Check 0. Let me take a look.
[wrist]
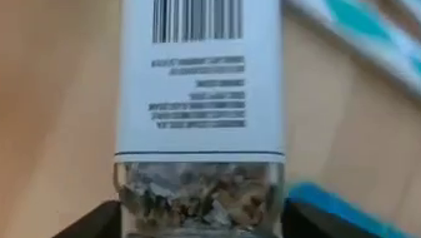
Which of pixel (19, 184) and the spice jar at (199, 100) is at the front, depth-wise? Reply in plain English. Comparing pixel (19, 184) with the spice jar at (199, 100), the nearer to the camera is the spice jar at (199, 100).
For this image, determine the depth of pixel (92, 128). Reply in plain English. The camera sees pixel (92, 128) at a depth of 4.6 inches.
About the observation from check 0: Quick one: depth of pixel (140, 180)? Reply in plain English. Looking through the camera, pixel (140, 180) is about 3.6 inches away.
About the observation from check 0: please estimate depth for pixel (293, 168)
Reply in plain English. The image puts pixel (293, 168) at a depth of 4.7 inches.
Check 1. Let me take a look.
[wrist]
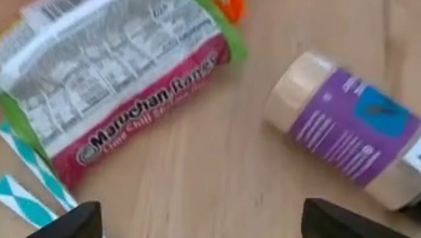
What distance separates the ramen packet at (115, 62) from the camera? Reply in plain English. From where the picture was taken, the ramen packet at (115, 62) is about 8.8 inches away.
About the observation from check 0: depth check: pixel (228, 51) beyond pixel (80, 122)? No
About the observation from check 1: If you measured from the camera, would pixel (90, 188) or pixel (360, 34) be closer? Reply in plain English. Of pixel (360, 34) and pixel (90, 188), the one nearer the lens is pixel (90, 188).
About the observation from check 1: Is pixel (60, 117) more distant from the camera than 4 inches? Yes
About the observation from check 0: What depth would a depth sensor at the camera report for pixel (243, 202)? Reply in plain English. The estimated depth of pixel (243, 202) from the camera is 3.6 inches.
